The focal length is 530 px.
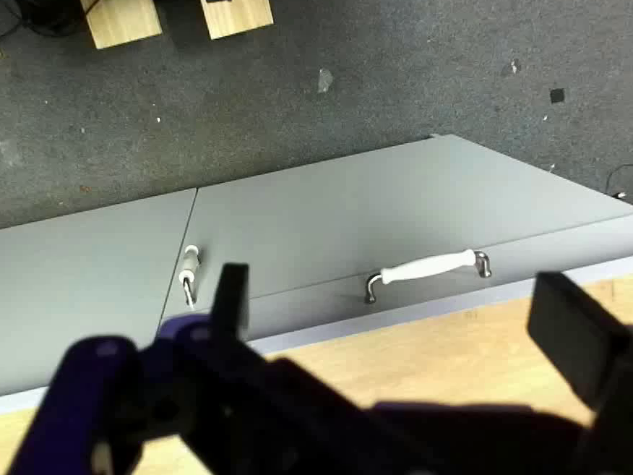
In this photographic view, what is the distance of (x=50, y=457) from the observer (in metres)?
0.078

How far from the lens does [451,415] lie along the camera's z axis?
0.327 feet

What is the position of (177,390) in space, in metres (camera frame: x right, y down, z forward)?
(-0.030, 0.033, 0.111)

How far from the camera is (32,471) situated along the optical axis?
7.5cm

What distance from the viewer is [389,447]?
0.076m

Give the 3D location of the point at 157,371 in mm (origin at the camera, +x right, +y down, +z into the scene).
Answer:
(-34, 28, 110)

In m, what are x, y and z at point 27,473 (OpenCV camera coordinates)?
(-0.042, 0.035, 0.075)

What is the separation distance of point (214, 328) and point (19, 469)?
49 millimetres

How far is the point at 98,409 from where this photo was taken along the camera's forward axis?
0.088 metres

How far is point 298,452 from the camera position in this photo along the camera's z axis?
0.270 feet

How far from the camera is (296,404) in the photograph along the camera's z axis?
8.7 centimetres

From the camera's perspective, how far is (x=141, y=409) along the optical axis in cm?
10.9

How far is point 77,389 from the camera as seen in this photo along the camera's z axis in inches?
3.67
